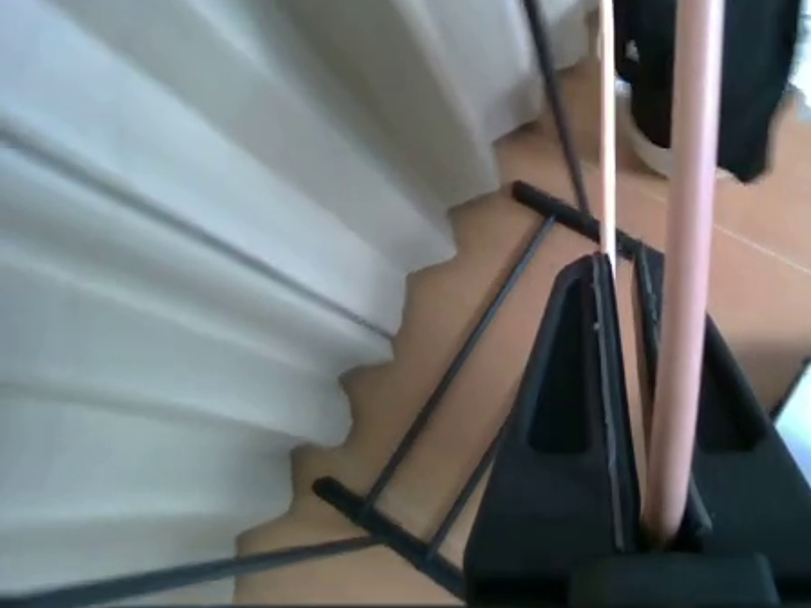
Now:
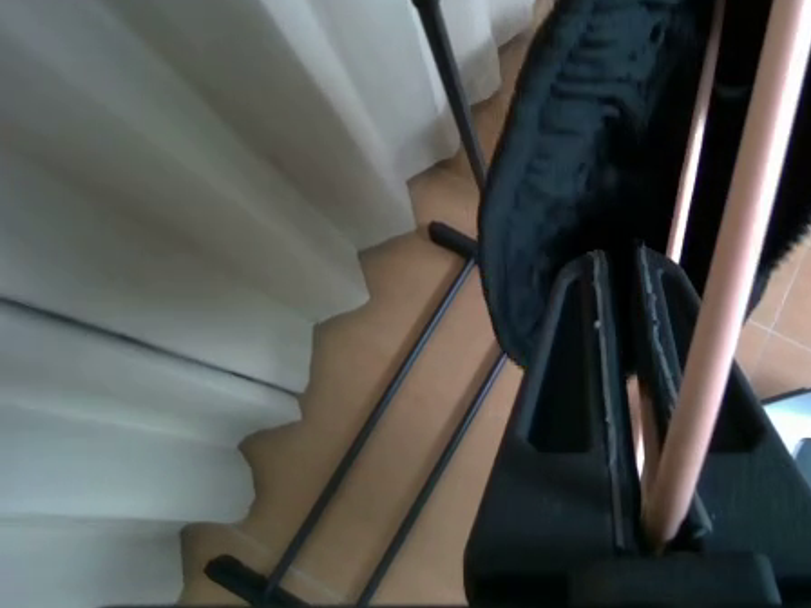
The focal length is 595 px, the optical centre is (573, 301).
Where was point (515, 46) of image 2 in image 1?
[597, 18]
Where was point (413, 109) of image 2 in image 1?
[499, 75]
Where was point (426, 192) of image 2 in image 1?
[510, 153]
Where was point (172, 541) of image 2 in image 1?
[284, 460]
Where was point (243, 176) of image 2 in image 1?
[351, 126]
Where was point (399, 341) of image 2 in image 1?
[483, 292]
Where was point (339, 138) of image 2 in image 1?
[434, 94]
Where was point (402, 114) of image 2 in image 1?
[489, 81]
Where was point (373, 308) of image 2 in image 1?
[460, 262]
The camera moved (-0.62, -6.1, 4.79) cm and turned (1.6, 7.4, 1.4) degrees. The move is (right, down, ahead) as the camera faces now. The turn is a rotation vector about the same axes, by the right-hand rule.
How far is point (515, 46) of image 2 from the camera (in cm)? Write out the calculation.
In image 1: (597, 18)
Lens distortion: small
With the camera's turn undone = (597, 18) rotated by (-1.6, -7.4, -1.4) degrees = (514, 38)
Shift in y = 38 - 46 = -8 px, too small to triangulate
Estimated depth: about 144.1 cm
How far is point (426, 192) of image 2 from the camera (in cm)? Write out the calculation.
In image 1: (510, 153)
Lens distortion: small
With the camera's turn undone = (510, 153) rotated by (-1.6, -7.4, -1.4) degrees = (428, 170)
Shift in y = 170 - 192 = -22 px
Pixels from centre = 170 - 301 = -131 px
Depth = (focal length * move down - pixels from centre * move ahead) / shift = (595 * (-6.1) - (-131) * 4.79) / (-22) = (-3629.5 - (-627.49)) / (-22) = -3002.01 / (-22) = 136.5 cm
